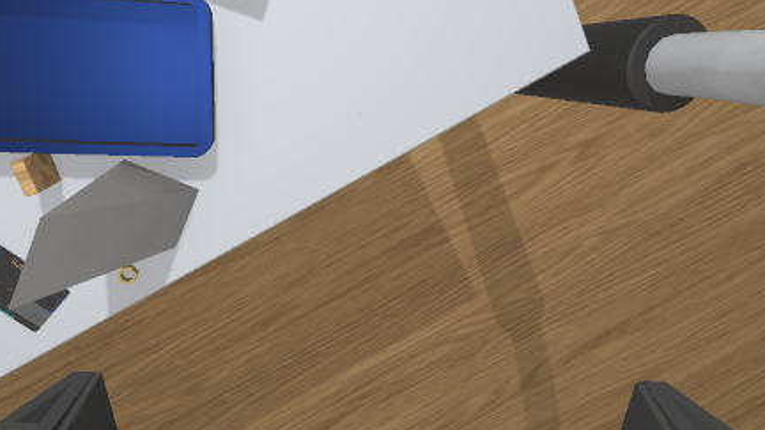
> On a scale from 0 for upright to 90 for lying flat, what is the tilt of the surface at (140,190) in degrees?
0°
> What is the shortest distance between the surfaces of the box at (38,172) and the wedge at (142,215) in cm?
4.2 centimeters
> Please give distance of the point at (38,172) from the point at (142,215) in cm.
10.2 centimeters
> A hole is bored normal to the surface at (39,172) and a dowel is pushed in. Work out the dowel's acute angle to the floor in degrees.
0°
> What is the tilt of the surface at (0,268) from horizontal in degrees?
0°
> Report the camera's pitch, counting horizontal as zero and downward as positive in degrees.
71°
